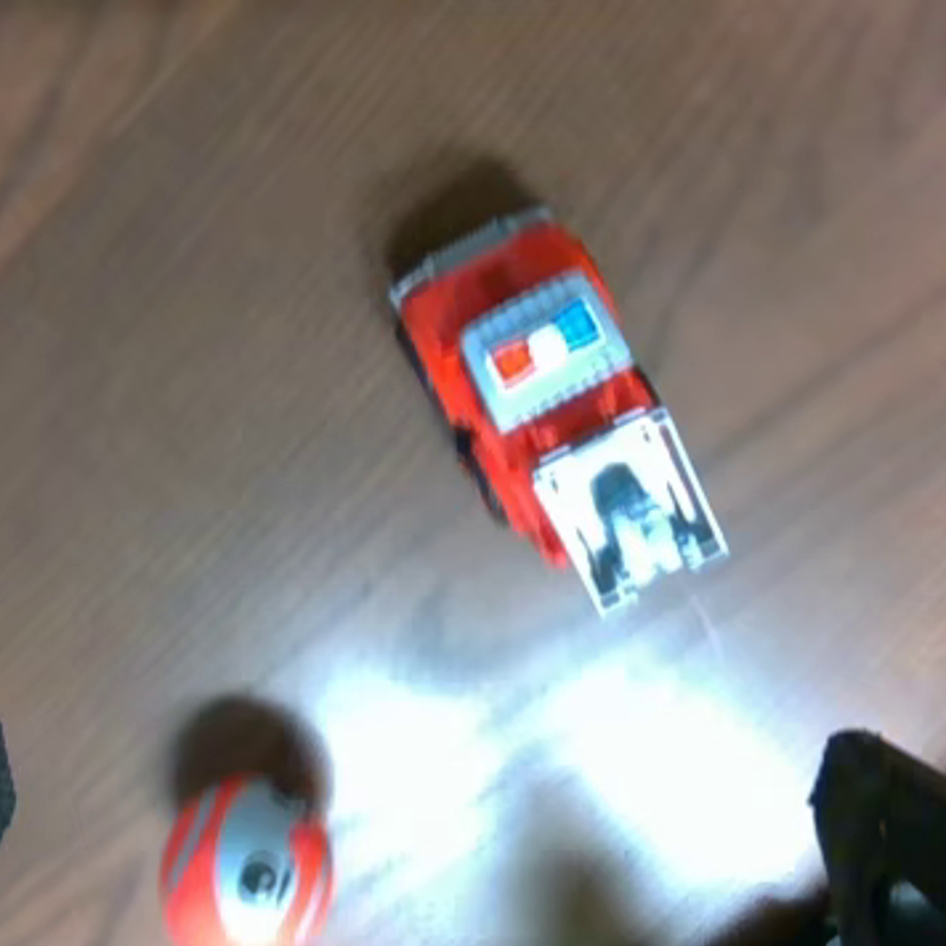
**Question:** How far ahead of the fingertips, along the approach axis, is the round red toy at pixel (243, 875)?
Options: 121 mm | 218 mm
**Answer:** 121 mm

**Question:** Are the gripper fingertips closer than 300 mm to the red toy car at pixel (575, 461)?
Options: No | Yes
**Answer:** Yes

**Question:** in my own camera frame should I move up or down so I'm pointing straight at the round red toy at pixel (243, 875)
Options: up | down
**Answer:** down

**Question:** On which side, left or right, of the fingers is the round red toy at pixel (243, 875)?
Options: left | right
**Answer:** left

